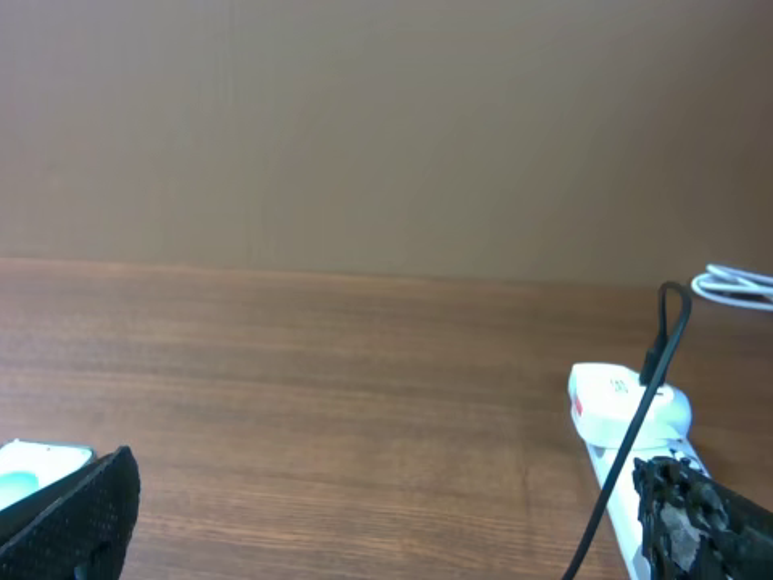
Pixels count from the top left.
Along the gripper's axis, how far is the phone at pixel (29, 464) ahead of the jaws? No need to be exact. Answer in a sentence.
That'd be 186 mm.
how far sideways is the phone at pixel (29, 464) from the tool tip
No need to be exact. Tell me briefly.
Approximately 237 mm to the left.
